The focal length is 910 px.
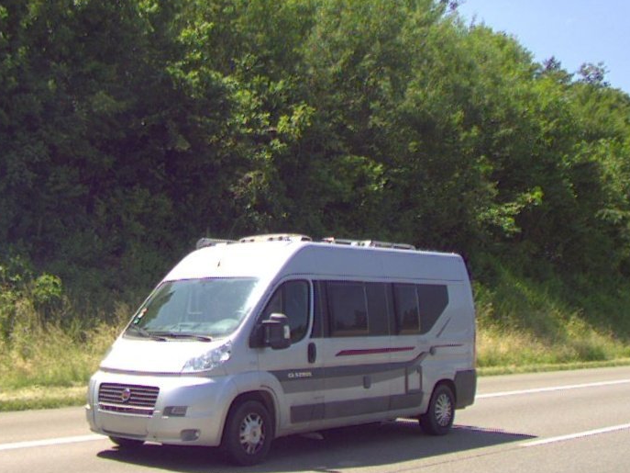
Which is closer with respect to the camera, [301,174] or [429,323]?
[429,323]

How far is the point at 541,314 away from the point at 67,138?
23.2 metres

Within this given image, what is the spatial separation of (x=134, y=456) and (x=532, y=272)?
4313 centimetres

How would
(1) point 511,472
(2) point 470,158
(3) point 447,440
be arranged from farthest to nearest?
(2) point 470,158 > (3) point 447,440 > (1) point 511,472

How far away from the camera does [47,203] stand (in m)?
24.6

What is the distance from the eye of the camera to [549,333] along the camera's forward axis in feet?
131

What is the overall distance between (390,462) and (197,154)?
20.5m

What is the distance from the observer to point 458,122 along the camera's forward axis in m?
44.0

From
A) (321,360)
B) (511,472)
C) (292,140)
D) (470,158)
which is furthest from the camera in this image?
(470,158)

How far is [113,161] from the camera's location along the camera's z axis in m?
32.2

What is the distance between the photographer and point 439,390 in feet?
41.6

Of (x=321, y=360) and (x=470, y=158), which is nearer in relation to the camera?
(x=321, y=360)

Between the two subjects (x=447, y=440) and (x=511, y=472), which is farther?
(x=447, y=440)

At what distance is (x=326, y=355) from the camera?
10688mm

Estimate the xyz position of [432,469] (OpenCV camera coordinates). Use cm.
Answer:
(113, 225, 952)

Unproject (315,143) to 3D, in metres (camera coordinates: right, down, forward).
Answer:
(-0.12, -3.99, 42.58)

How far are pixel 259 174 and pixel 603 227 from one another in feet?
85.7

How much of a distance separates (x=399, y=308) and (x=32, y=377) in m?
8.65

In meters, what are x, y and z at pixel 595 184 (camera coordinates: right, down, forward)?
(14.02, -2.46, 52.60)

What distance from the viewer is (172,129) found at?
27409 millimetres

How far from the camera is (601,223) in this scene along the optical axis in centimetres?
5909

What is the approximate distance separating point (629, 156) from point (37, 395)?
55082 mm

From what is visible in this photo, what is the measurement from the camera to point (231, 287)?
488 inches
